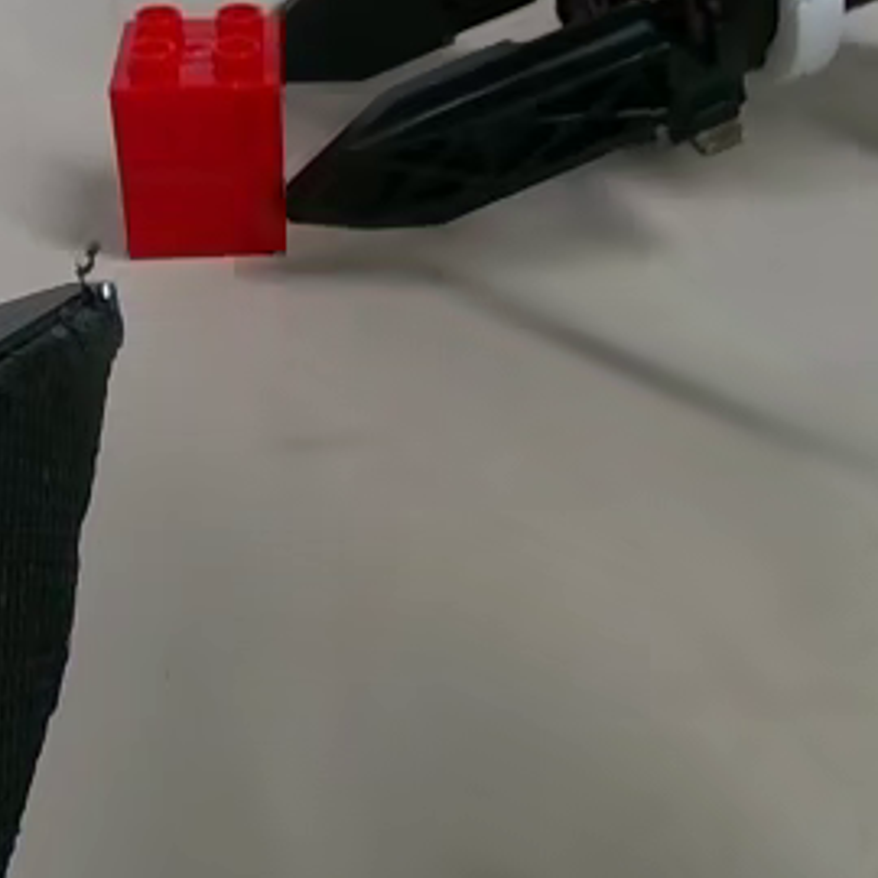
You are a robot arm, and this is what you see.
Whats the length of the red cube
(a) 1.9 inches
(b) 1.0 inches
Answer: a
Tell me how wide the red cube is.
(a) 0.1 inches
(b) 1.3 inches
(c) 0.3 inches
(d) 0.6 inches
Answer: b
